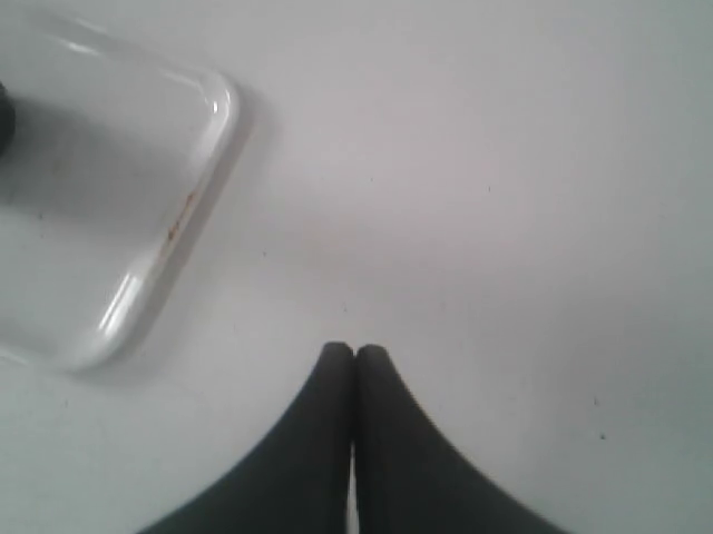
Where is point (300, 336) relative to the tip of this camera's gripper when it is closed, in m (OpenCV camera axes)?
(-0.029, 0.019, 0.180)

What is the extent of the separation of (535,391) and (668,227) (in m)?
0.14

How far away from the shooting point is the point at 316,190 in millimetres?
325

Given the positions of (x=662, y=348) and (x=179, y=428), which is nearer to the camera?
(x=179, y=428)

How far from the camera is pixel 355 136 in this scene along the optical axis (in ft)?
1.11

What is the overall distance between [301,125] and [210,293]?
0.379ft

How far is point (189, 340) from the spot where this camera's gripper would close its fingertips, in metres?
0.19

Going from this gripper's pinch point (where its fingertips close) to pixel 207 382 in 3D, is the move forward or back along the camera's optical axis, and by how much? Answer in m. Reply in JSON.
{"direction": "forward", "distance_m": 0.167}

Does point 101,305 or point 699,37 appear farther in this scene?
point 699,37

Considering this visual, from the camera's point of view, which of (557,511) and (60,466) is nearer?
(60,466)

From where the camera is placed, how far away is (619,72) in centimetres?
37.7

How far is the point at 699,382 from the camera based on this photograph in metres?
0.32

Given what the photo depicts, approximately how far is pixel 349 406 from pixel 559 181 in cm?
29.2

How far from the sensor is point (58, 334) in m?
0.28

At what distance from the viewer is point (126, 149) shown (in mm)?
315

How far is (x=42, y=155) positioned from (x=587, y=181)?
323 mm

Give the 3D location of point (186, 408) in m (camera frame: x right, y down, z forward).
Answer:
(-0.086, 0.085, 0.283)

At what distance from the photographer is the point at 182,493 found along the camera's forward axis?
0.27 m

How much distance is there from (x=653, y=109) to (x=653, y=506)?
24.7 centimetres

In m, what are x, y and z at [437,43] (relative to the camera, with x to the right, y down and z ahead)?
(0.055, -0.133, 0.365)

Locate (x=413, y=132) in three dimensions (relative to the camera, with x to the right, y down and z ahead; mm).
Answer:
(37, -70, 344)

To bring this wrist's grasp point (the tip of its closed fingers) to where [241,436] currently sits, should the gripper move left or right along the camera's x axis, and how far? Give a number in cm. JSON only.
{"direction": "left", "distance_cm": 5.8}

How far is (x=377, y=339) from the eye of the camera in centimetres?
30.5

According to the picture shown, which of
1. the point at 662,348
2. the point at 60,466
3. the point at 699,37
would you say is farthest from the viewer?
the point at 699,37

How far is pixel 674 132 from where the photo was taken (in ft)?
1.21

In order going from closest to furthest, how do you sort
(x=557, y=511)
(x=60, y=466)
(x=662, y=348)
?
(x=60, y=466)
(x=557, y=511)
(x=662, y=348)

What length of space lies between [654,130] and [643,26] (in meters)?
0.08
